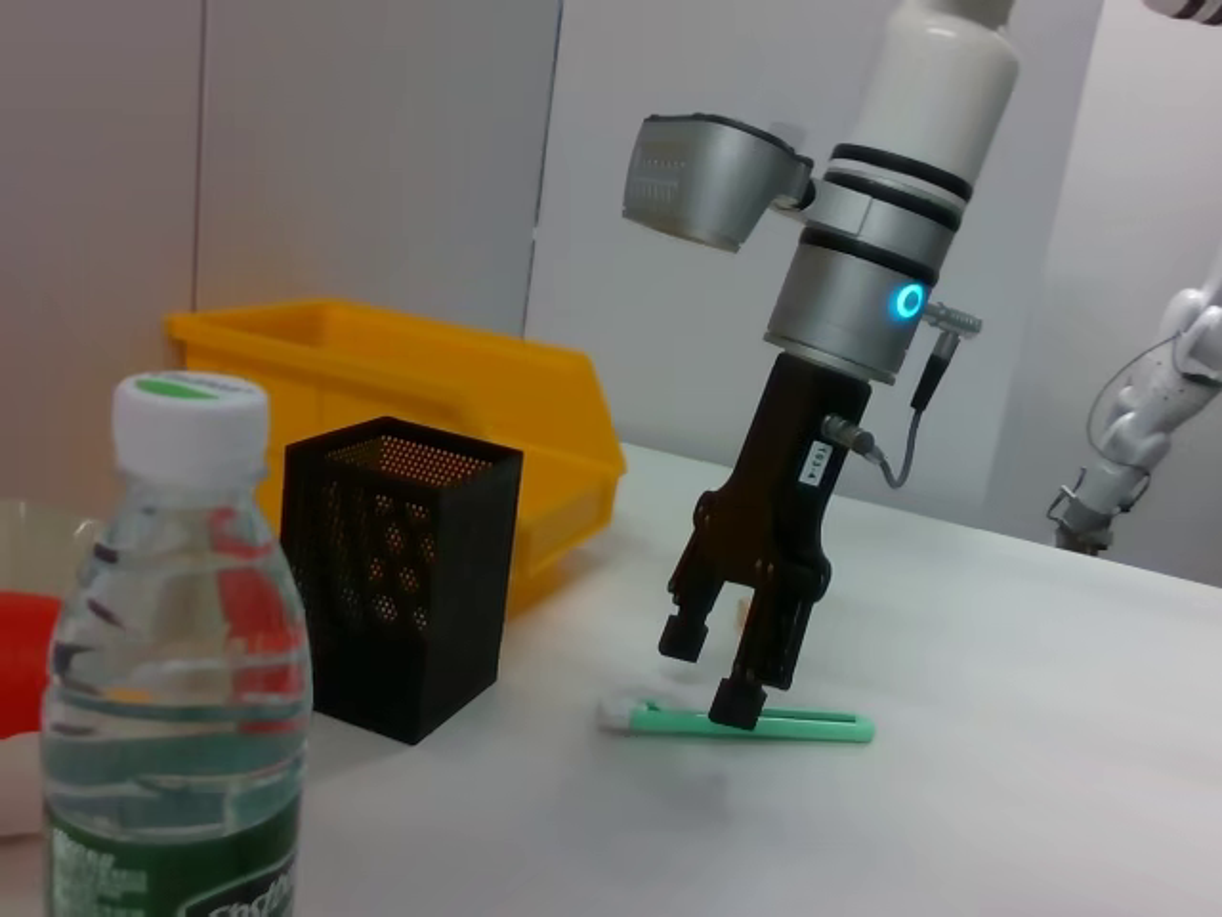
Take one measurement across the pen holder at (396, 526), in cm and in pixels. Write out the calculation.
Physical span ~ 13.3 cm
Edge pixels: (373, 730), (408, 424)
Apparent span = sqrt((408 - 373)**2 + (730 - 424)**2) = 308 px
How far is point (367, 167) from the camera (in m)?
0.74
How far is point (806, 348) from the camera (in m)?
0.43
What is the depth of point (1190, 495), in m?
2.49
